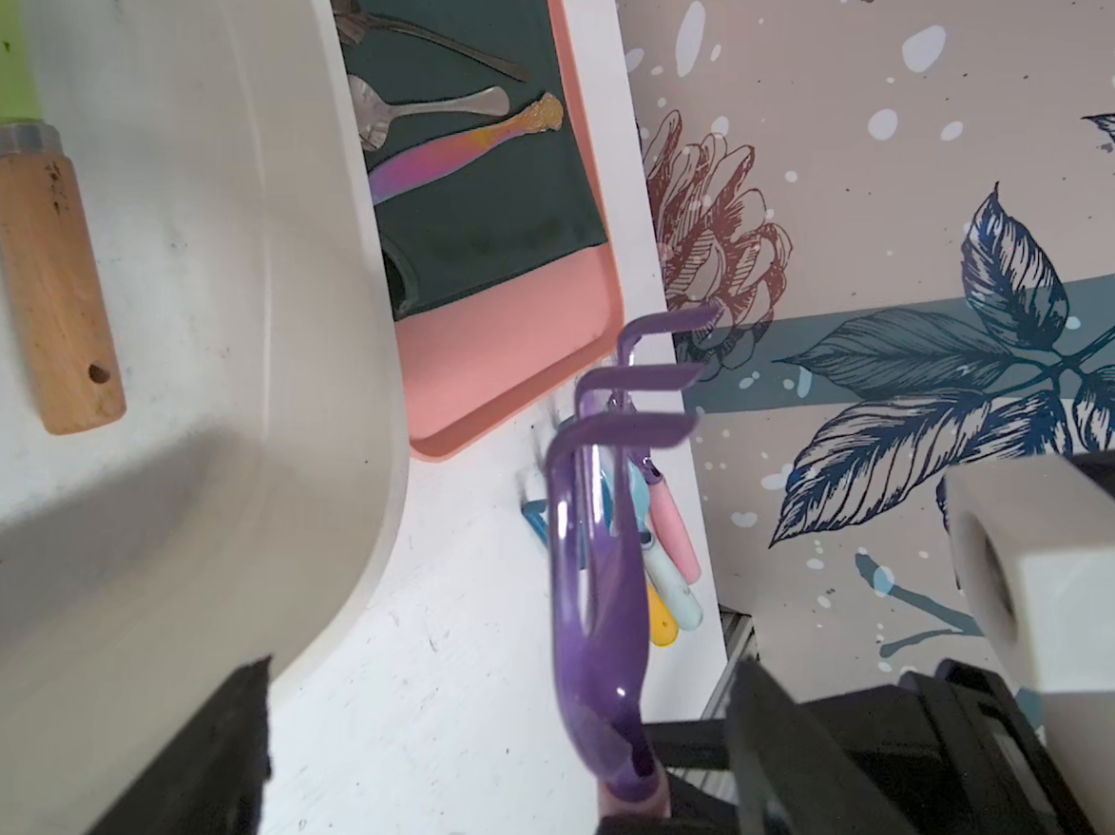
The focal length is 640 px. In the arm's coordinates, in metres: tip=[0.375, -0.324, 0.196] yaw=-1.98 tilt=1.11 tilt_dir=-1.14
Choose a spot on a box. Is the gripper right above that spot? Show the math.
Box: pixel (290, 261)
Where the gripper would land: (43, 596)
Gap right in the picture ≈ 0.046 m
Gap up in the picture ≈ 0.106 m
Picture right, in the arm's axes = (cos(yaw), sin(yaw)) = (cos(-1.98), sin(-1.98)) = (-0.398, -0.917)
Picture up, in the arm's axes = (-sin(yaw), cos(yaw)) = (0.917, -0.398)
Move = gap right · picture right + gap up · picture up = 0.046 · (-0.398, -0.917) + 0.106 · (0.917, -0.398) = (0.079, -0.084) m
Goal = tip + move = (0.375, -0.324) + (0.079, -0.084) = (0.454, -0.408) m
Distance to move = √(0.079² + (-0.084)²) = 0.115 m
Lined up (within 0.02 m)? 0.115 ≥ 0.02, so no
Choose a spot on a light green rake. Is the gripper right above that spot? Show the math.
Light green rake: pixel (30, 164)
Where the gripper would land: (43, 596)
Gap right in the picture ≈ -0.031 m
Gap up in the picture ≈ 0.116 m
Picture right, in the arm's axes = (cos(yaw), sin(yaw)) = (cos(-1.98), sin(-1.98)) = (-0.398, -0.917)
Picture up, in the arm's axes = (-sin(yaw), cos(yaw)) = (0.917, -0.398)
Move = gap right · picture right + gap up · picture up = -0.031 · (-0.398, -0.917) + 0.116 · (0.917, -0.398) = (0.119, -0.018) m
Goal = tip + move = (0.375, -0.324) + (0.119, -0.018) = (0.494, -0.342) m
Distance to move = √(0.119² + (-0.018)²) = 0.120 m
Lined up (within 0.02 m)? 0.120 ≥ 0.02, so no
